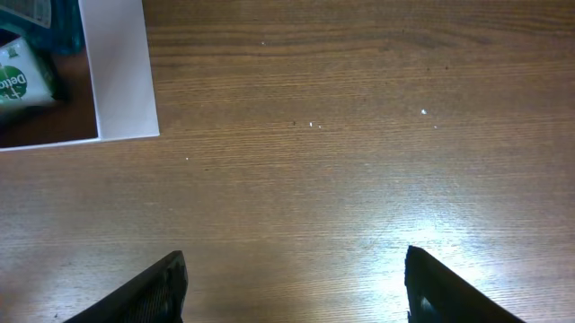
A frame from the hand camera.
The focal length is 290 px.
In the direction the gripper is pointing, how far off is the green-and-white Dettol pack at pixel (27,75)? 7.0 in
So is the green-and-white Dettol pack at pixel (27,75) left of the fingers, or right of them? Left
